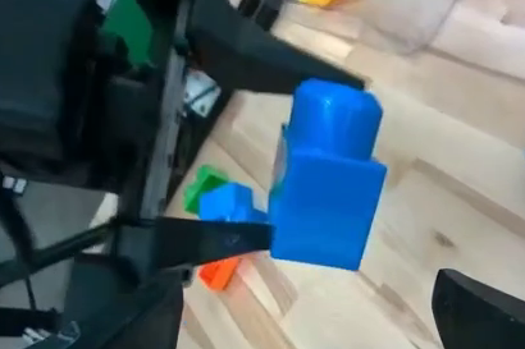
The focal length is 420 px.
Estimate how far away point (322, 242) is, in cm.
14.4
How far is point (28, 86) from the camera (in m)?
0.114
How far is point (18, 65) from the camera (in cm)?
11.2
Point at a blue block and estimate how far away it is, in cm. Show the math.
Location: (328, 177)
Endpoints: (306, 263), (350, 88)
Apparent size = √((350 − 306)² + (263 − 88)²) = 180 px
True size ≈ 6.0 cm
Depth = focal length × true size / apparent size = 420 × 6.0 / 180 = 14.0 cm
